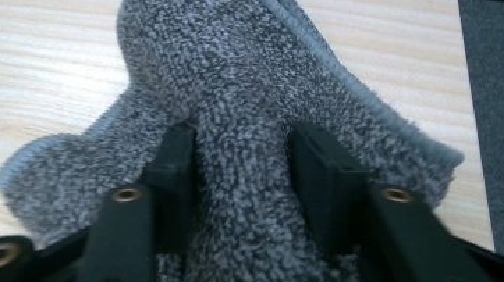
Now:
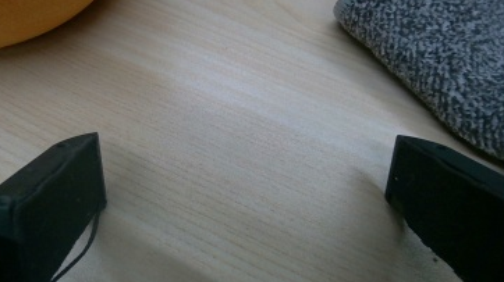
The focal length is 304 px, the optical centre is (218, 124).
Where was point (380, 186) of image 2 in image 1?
out of view
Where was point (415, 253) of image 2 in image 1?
out of view
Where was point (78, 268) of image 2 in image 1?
out of view
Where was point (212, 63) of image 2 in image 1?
out of view
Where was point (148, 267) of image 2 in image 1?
out of view
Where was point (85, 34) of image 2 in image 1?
out of view
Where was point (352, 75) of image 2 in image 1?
hidden
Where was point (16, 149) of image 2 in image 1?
out of view
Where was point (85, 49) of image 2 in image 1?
out of view
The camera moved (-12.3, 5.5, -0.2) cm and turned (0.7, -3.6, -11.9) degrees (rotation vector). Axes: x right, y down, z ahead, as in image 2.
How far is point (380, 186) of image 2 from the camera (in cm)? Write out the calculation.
Same point in image 1: out of view, so can't triangulate
Depth ≈ 9.8 cm
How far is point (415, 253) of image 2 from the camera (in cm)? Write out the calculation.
Same point in image 1: out of view, so can't triangulate
Depth ≈ 8.9 cm
